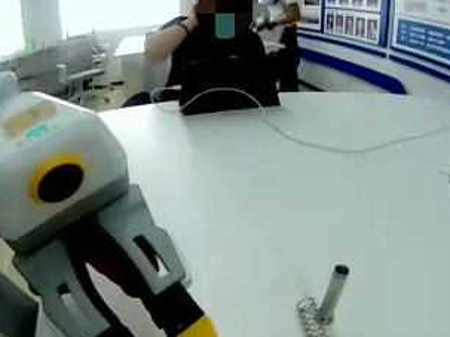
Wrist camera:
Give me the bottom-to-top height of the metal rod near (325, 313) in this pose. 56 mm
